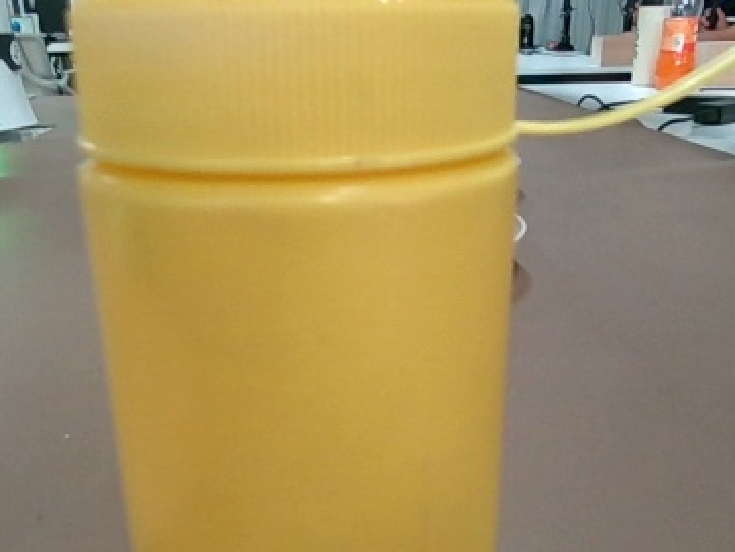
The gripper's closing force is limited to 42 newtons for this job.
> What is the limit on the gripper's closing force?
The closing force is limited to 42 newtons.
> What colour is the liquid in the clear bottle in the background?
Bright orange
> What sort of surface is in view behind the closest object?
It is a wide, flat, brownish-grey tabletop.
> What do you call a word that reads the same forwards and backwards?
A palindrome
> How far away from the viewer does the surface at (310, 88) sit (cm)? Format: JSON
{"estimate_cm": 8.7}
> depth from camera for the upright yellow squeeze bottle at (296, 351)
(Unit: cm) Format: JSON
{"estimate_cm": 9.5}
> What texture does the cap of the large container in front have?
It has fine vertical ridges around its side.
